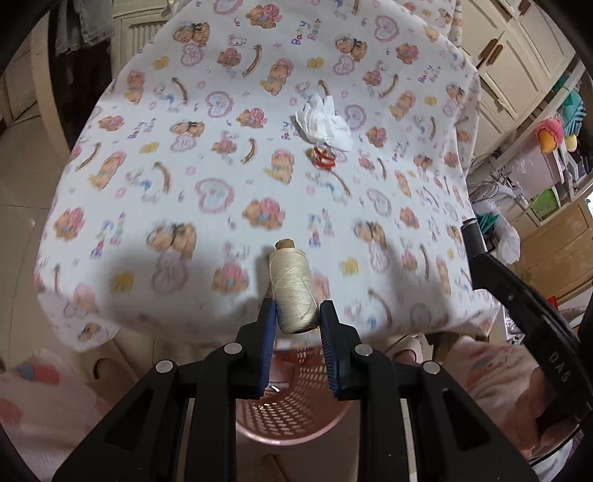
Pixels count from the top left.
Query: Give an estimate of the distance between the small red-and-white wrapper at pixel x=323, y=158 and the crumpled white tissue at pixel x=322, y=119.
A: 31 mm
B: 56 mm
Result: B
Query: Which is the more faraway one, the tabletop at pixel x=111, y=222 or the pink basket at pixel x=296, y=419?
A: the pink basket
B: the tabletop
Result: A
Query: What is the distance between the camera and the crumpled white tissue at pixel x=322, y=119?
A: 226 mm
B: 481 mm
Result: A
Query: What is the distance between the camera and the surface at x=461, y=235?
A: 274 mm
B: 143 mm
C: 525 mm
D: 1007 mm
Result: A
Query: Tell which is farther away: the surface at x=464, y=257 or the surface at x=149, y=138.
A: the surface at x=464, y=257
B: the surface at x=149, y=138
Result: A
